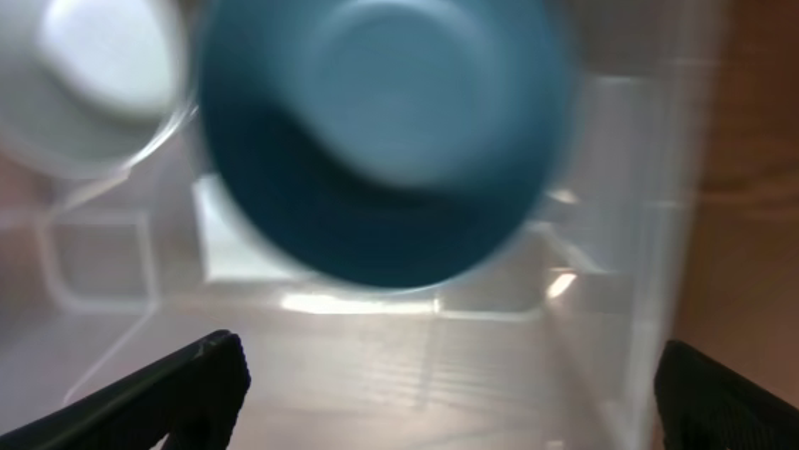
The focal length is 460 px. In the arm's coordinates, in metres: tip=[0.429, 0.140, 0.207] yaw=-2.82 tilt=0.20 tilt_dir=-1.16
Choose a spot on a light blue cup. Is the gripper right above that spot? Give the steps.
Light blue cup: at (386, 60)
Spot straight below the gripper: (451, 199)
Error right in the image ≈ -0.038 m
Error up in the image ≈ 0.077 m
Image right, in the arm's axes = (cos(yaw), sin(yaw)) = (cos(-2.82), sin(-2.82)) = (-0.949, -0.316)
Image up, in the arm's axes = (-sin(yaw), cos(yaw)) = (0.316, -0.949)
Move = error right × image right + error up × image up = -0.038 × (-0.949, -0.316) + 0.077 × (0.316, -0.949) = (0.060, -0.061) m
New position = tip + move = (0.429, 0.140) + (0.060, -0.061) = (0.489, 0.079) m
Distance to move = √(0.060² + (-0.061)²) = 0.086 m
Lined up (within 0.02 m)? 0.086 ≥ 0.02, so no
